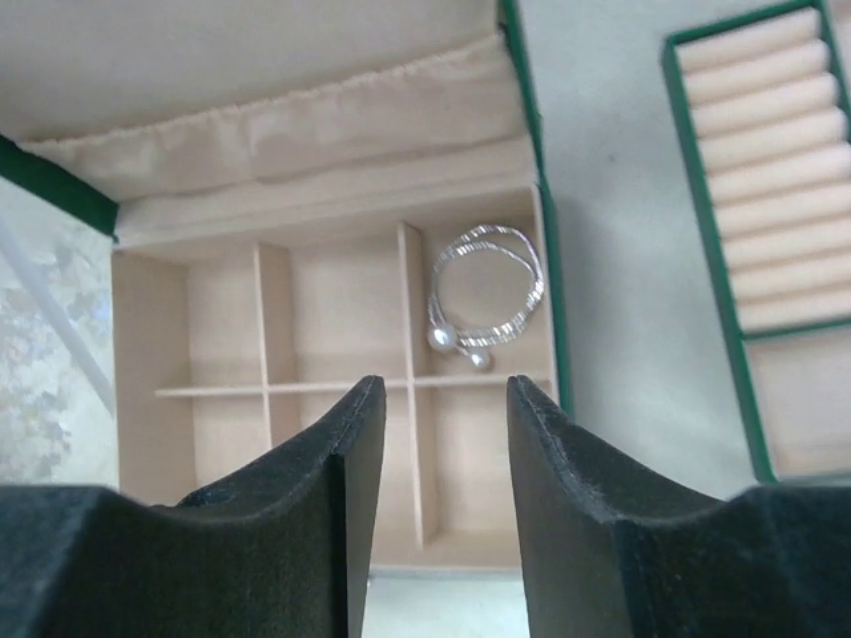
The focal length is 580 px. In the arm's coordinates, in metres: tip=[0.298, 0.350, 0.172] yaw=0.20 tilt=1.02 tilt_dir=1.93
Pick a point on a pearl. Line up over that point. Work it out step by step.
Pearl: pixel (442, 332)
Where the gripper would land: (523, 387)
Offset right in the picture ≈ -0.040 m
Offset up in the picture ≈ 0.029 m
Picture right, in the arm's axes = (cos(yaw), sin(yaw)) = (cos(0.20), sin(0.20)) = (0.980, 0.199)
Picture up, in the arm's axes = (-sin(yaw), cos(yaw)) = (-0.199, 0.980)
Move = offset right × picture right + offset up × picture up = -0.040 × (0.980, 0.199) + 0.029 × (-0.199, 0.980) = (-0.045, 0.020) m
New position = tip + move = (0.298, 0.350) + (-0.045, 0.020) = (0.253, 0.370) m
Length of the move = √((-0.045)² + 0.020²) = 0.049 m
Lined up before the move (within 0.02 m)? 0.049 ≥ 0.02, so no
